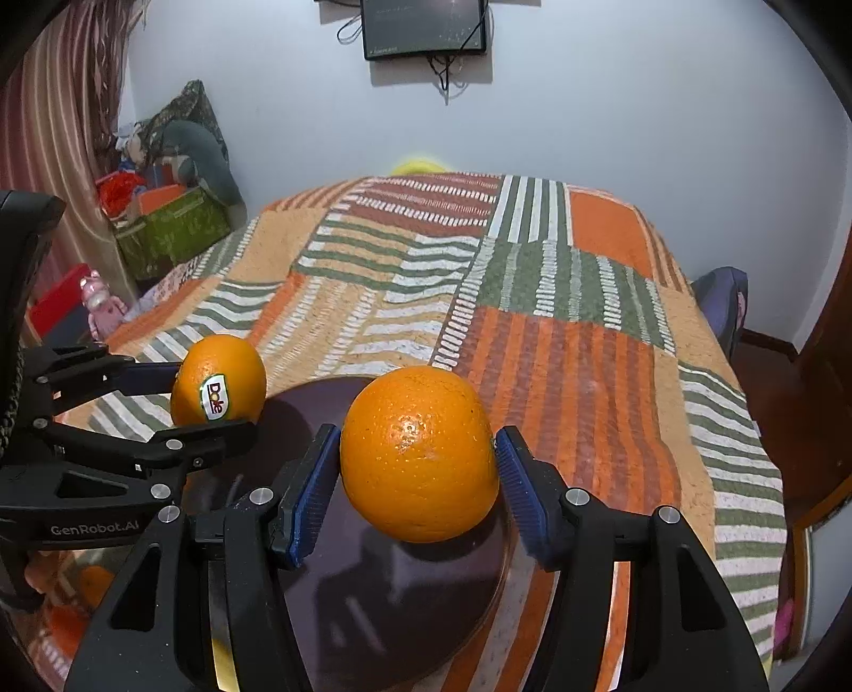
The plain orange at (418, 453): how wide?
5.1 centimetres.

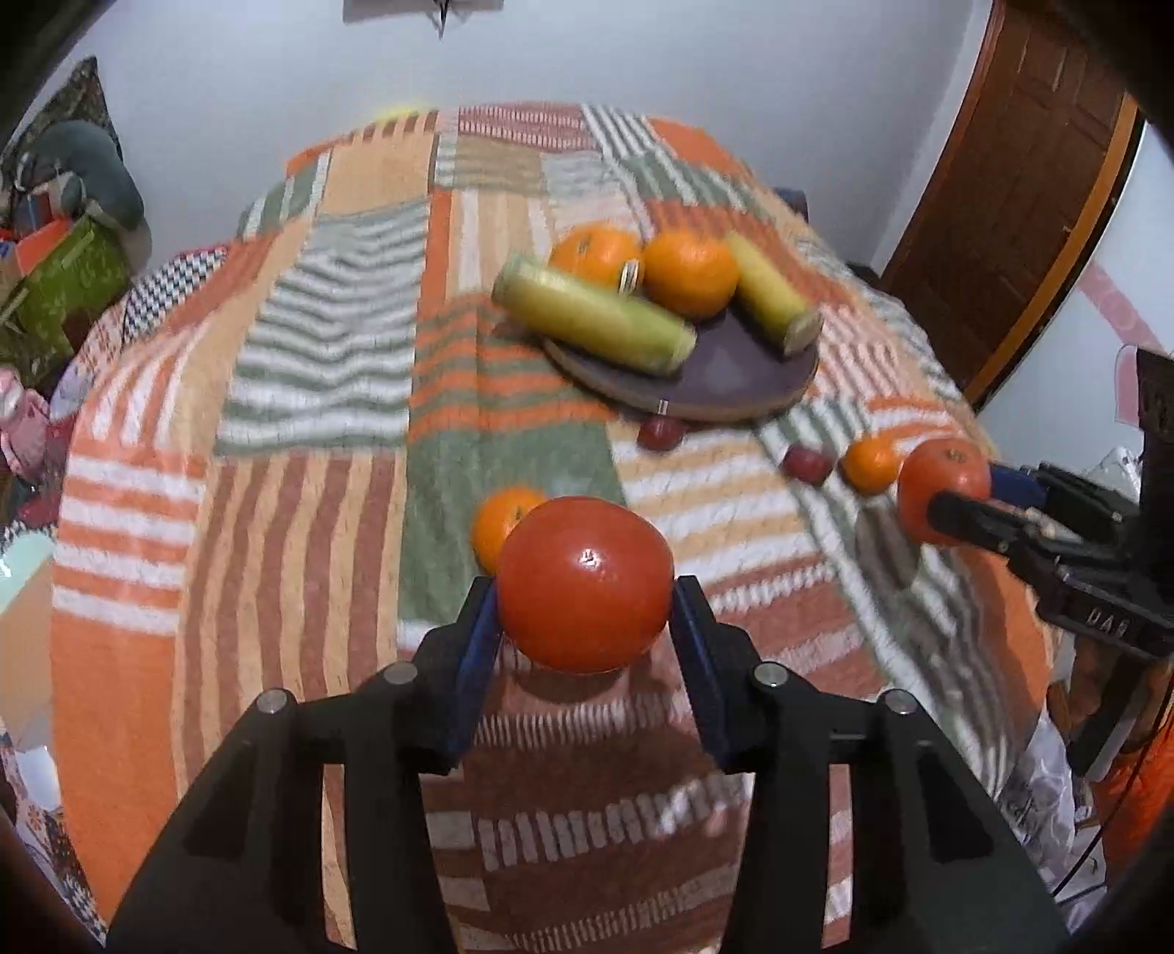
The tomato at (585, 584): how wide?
4.6 centimetres.

